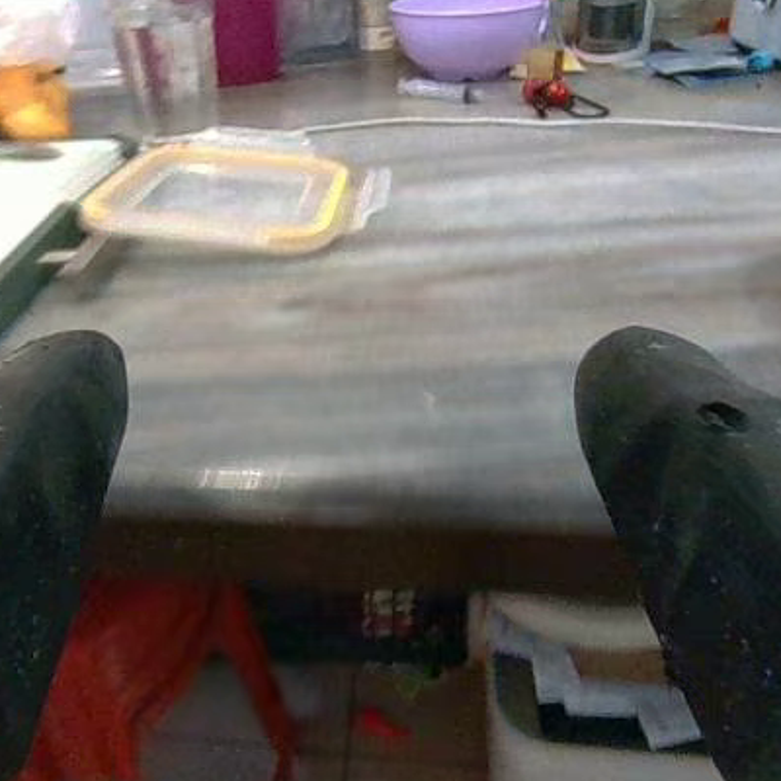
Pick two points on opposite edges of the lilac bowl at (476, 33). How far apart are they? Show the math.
True size: about 12.0 cm
Edges: (399, 39), (543, 28)
Size in the image = sqrt((543 - 399)^2 + (39 - 28)^2) = 144 px
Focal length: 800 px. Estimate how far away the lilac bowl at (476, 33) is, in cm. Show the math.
Depth = focal length * true size / size in the image = 800 * 12.0 / 144 = 66.7 cm
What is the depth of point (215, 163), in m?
0.503
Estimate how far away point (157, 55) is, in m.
0.539
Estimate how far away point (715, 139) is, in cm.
50.6
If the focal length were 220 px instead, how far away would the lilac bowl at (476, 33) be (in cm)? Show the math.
Depth = focal length * true size / size in the image = 220 * 12.0 / 144 = 18.3 cm
